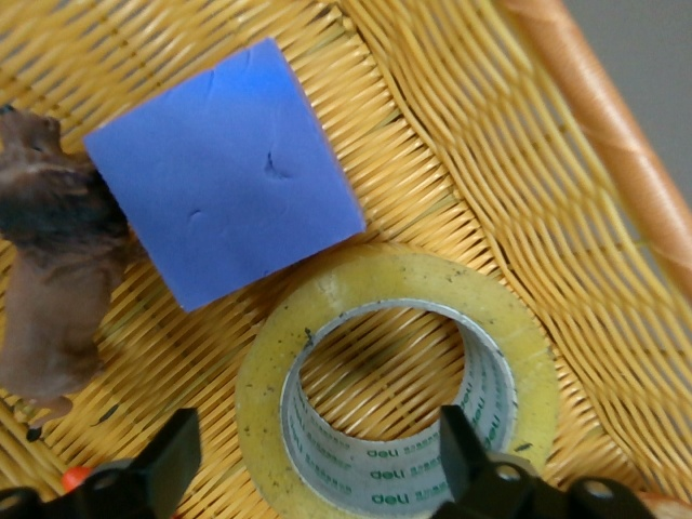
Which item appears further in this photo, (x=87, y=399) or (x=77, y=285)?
(x=87, y=399)

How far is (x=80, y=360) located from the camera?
0.145m

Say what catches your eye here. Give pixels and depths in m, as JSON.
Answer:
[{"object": "tape", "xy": [398, 380], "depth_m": 0.186}]

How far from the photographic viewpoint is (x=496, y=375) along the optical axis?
0.147 metres

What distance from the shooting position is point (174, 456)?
0.129 metres

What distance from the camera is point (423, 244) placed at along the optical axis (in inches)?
7.00

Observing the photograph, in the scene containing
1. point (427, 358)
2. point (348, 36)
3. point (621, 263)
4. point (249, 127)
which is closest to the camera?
point (249, 127)

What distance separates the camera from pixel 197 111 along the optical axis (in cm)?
11.2

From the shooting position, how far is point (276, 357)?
0.133 metres

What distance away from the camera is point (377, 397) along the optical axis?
186 mm

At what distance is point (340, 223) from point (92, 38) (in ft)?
0.377

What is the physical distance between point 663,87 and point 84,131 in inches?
9.58

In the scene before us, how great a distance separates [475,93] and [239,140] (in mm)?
81

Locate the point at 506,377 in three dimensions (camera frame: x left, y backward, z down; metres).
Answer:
(-0.053, -0.139, 0.039)

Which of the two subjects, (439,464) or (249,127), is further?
(439,464)

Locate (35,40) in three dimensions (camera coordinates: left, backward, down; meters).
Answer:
(0.106, -0.140, -0.075)

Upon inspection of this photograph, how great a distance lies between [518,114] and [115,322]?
174 mm

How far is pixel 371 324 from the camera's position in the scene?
0.601ft
